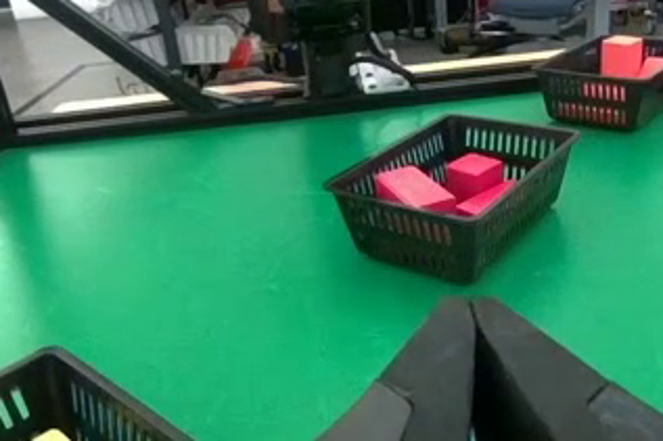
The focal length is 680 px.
object width the small black tray at (446,245)	0.171 m
the red block at (408,189) vs the red cube at (622,47) nearer	the red block
